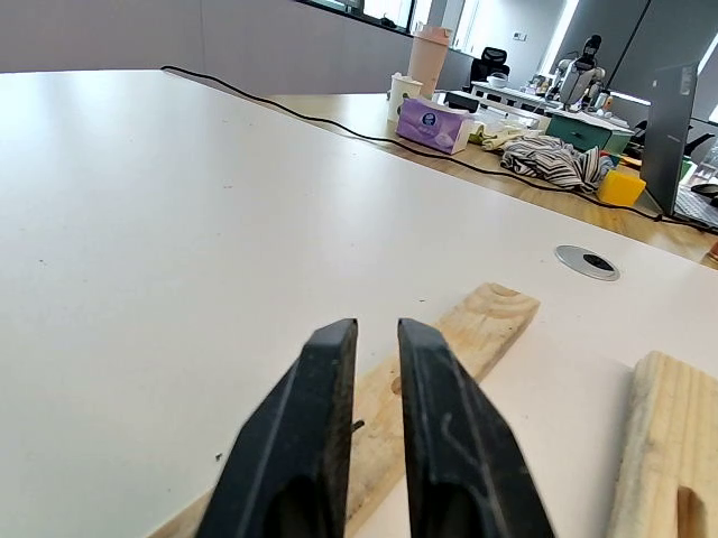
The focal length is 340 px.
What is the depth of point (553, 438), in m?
0.155
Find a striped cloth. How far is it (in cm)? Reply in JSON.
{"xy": [544, 157], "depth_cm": 60.5}
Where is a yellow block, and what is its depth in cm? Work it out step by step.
Location: (619, 189)
Opposite edges: (617, 204), (625, 174)
Size in the image = sqrt((625 - 617)**2 + (204 - 174)**2) = 31 px
True size ~ 4.8 cm
Depth = focal length * true size / size in the image = 340 * 4.8 / 31 = 52.6 cm
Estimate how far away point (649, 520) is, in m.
0.111
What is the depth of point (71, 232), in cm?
20.2
